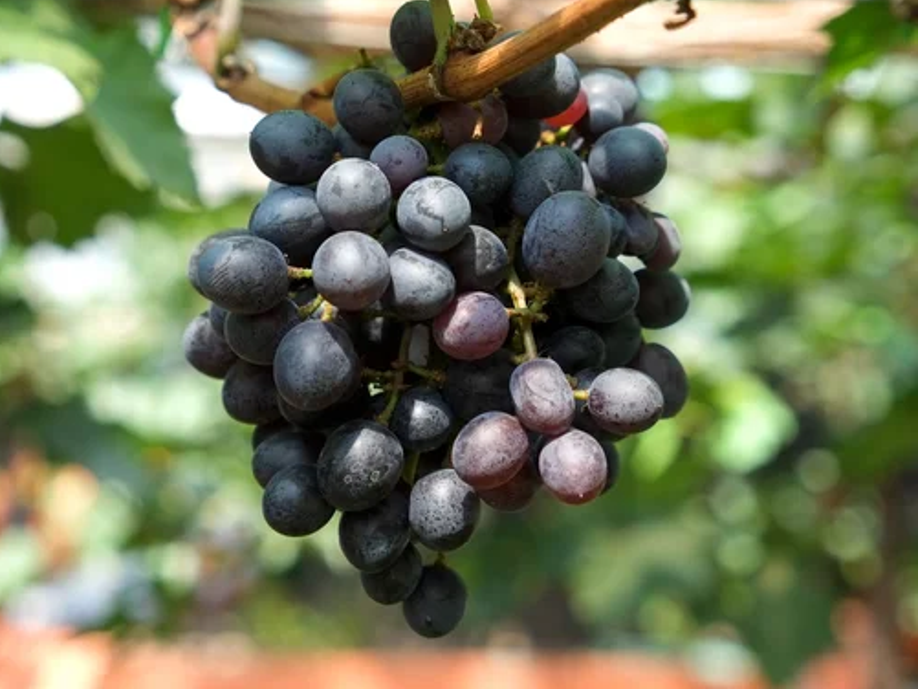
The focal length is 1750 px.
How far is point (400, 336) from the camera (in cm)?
41.8
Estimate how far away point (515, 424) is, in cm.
39.4
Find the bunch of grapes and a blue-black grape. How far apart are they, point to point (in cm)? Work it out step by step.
Bunch of grapes: at (442, 308), depth ≈ 39.6 cm
Blue-black grape: at (565, 240), depth ≈ 38.7 cm
Offset across the image ≈ 3.1 cm
Depth offset = 39.6 - 38.7 = 0.9 cm
Total distance = sqrt(offset across the image^2 + depth offset^2) = sqrt(3.1^2 + 0.9^2) = 3.2 cm
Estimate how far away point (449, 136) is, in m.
0.415
